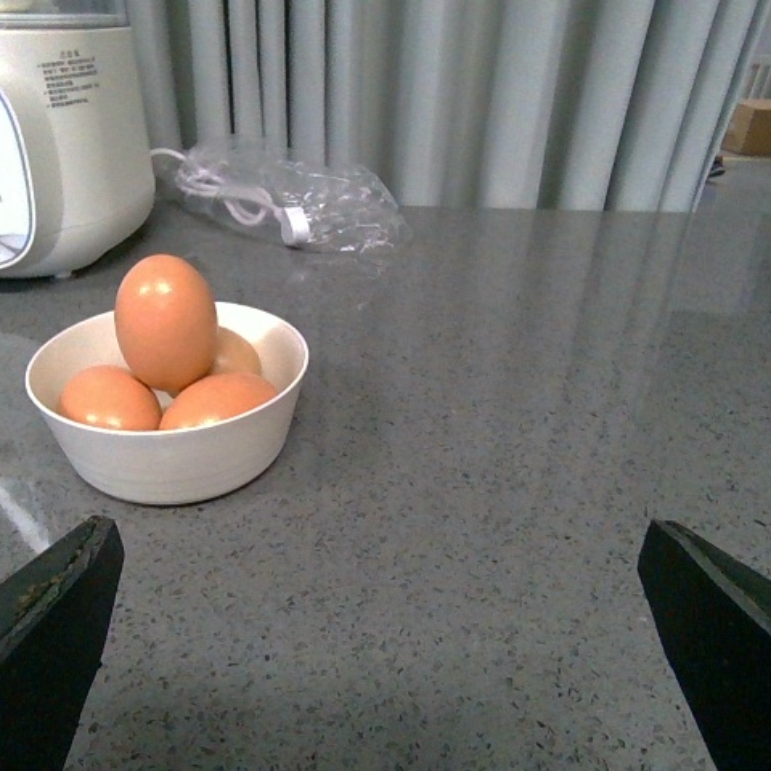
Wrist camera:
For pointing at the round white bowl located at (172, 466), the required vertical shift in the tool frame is down.
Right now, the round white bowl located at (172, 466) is 6.0 inches from the gripper tips.
